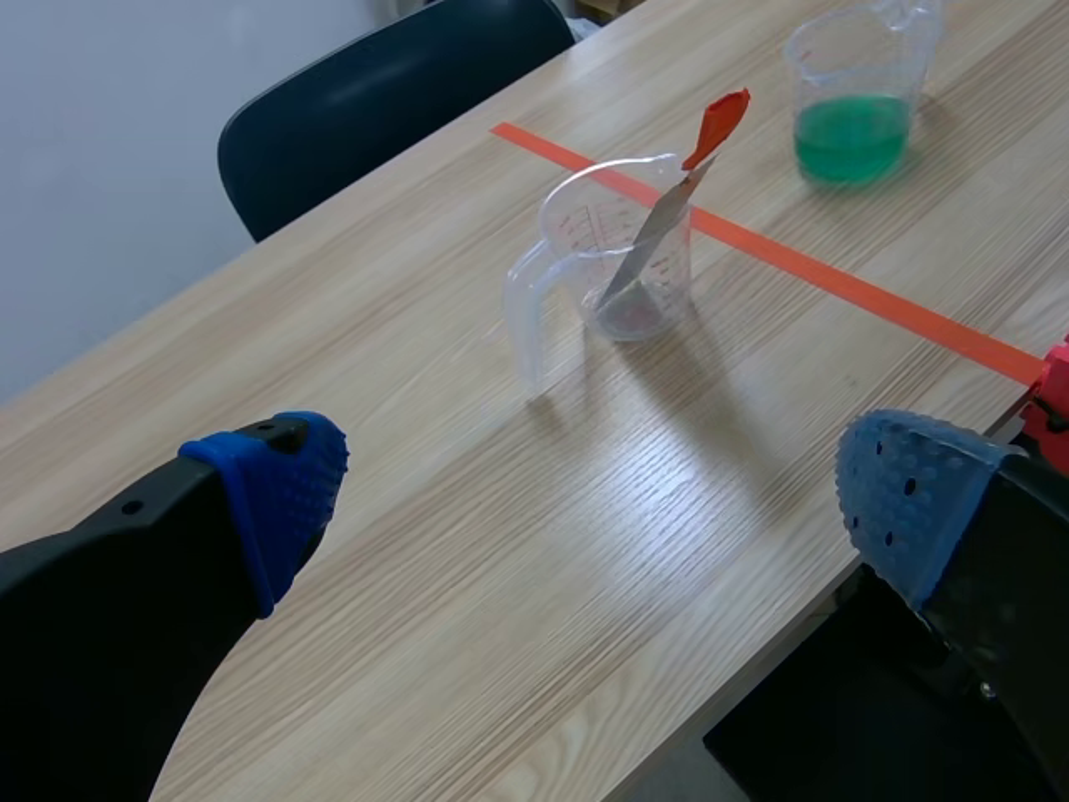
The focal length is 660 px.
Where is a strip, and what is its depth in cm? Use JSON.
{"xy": [989, 351], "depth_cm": 35.3}
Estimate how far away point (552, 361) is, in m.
0.440
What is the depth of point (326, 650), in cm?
35.1
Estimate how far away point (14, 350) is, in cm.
74.4
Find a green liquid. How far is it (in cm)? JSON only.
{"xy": [847, 137], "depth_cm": 44.5}
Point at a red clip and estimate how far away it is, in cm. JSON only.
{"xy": [1044, 416], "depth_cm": 32.2}
